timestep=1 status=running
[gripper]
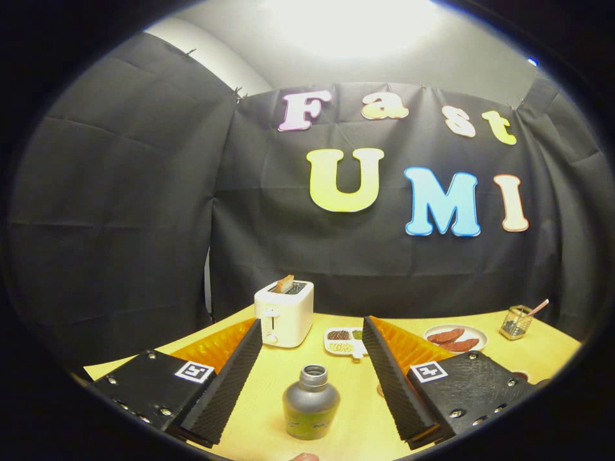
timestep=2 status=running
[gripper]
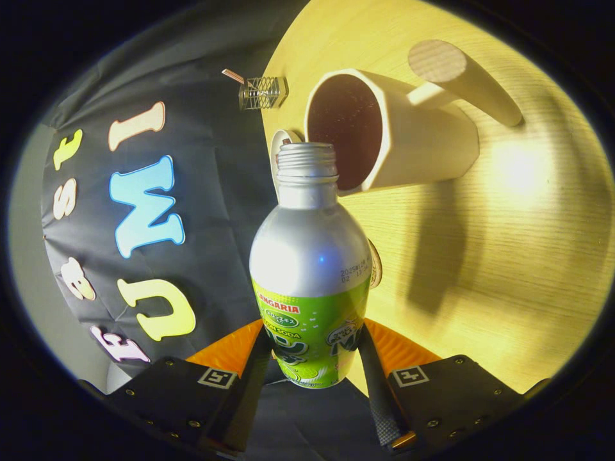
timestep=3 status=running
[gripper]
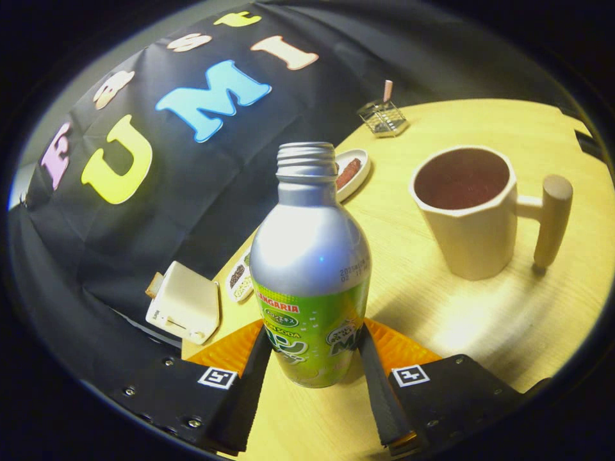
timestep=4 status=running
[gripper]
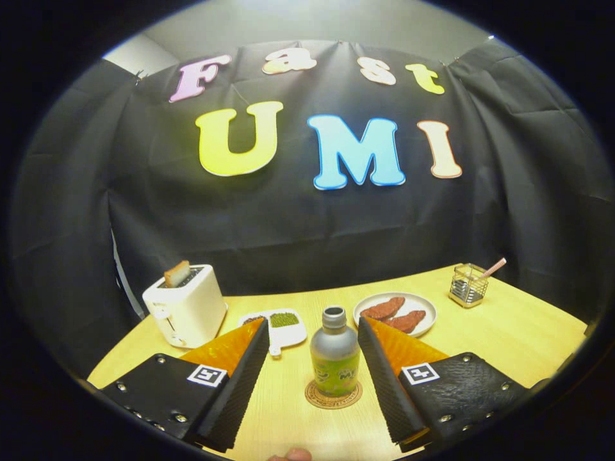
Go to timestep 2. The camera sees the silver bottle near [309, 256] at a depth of 8.2 cm.
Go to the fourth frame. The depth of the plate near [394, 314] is 41.7 cm.
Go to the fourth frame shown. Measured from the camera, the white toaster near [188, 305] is 31.8 cm away.
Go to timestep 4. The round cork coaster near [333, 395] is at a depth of 20.2 cm.
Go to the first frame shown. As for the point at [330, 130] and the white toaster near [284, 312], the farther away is the point at [330, 130].
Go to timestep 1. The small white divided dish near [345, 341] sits 45.1 cm from the camera.
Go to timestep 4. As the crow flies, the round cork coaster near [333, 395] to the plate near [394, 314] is 27.6 cm.
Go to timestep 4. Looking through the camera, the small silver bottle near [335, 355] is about 17.3 cm away.
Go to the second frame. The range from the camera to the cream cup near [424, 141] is 9.0 cm.
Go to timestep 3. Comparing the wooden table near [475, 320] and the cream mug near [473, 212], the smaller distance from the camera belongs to the cream mug.
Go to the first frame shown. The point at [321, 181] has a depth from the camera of 82.7 cm.
